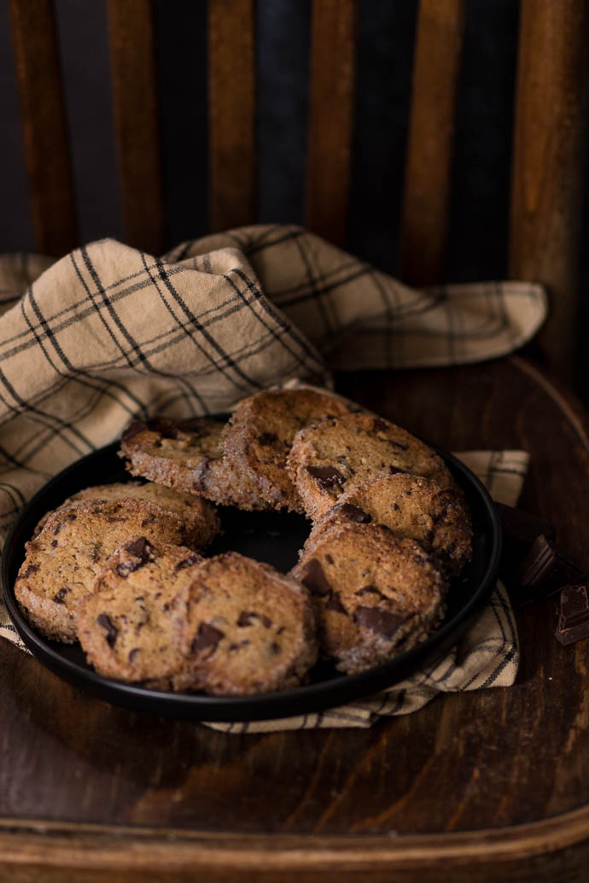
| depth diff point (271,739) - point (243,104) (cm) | -20.5 |
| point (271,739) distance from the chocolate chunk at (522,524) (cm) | 14.5 |
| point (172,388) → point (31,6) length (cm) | 19.9 |
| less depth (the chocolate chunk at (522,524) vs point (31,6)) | chocolate chunk at (522,524) |
